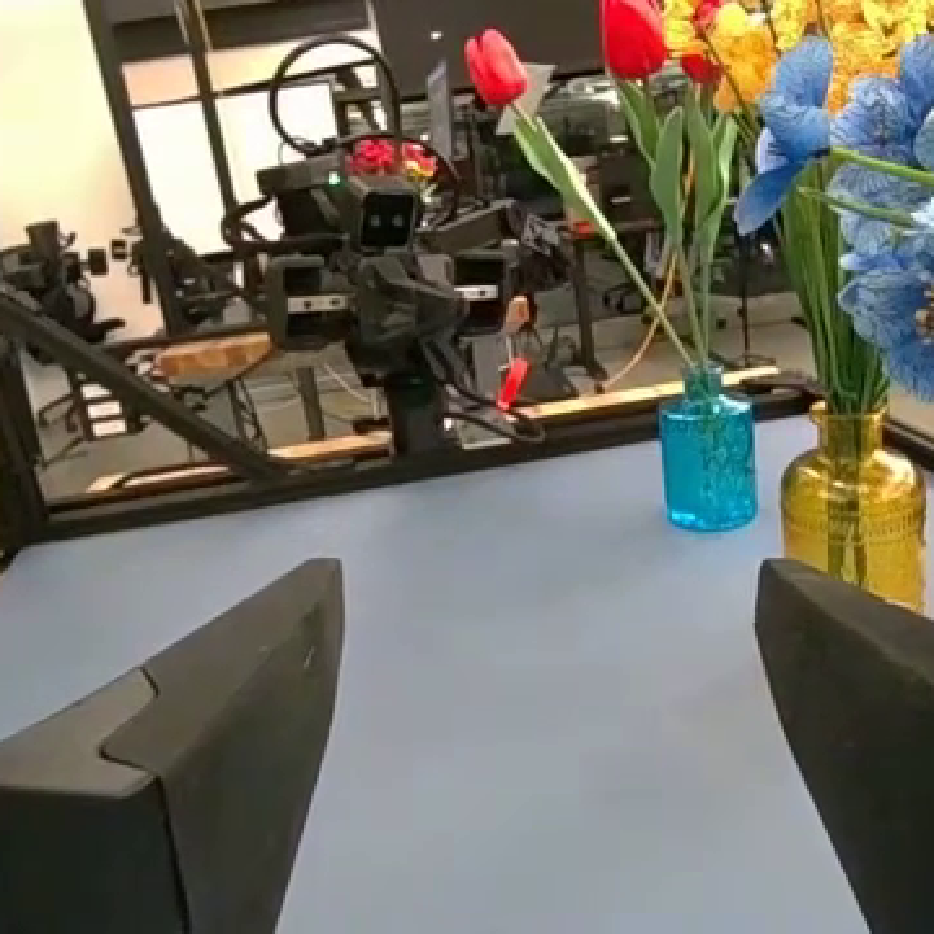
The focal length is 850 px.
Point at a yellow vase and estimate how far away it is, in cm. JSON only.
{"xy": [854, 489], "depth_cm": 36.7}
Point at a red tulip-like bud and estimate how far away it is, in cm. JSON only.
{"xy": [699, 66], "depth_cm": 37.5}
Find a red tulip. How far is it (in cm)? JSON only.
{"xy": [491, 60], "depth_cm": 53.8}
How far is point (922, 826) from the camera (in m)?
0.076
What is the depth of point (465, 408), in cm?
77.5
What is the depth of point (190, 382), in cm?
180.9
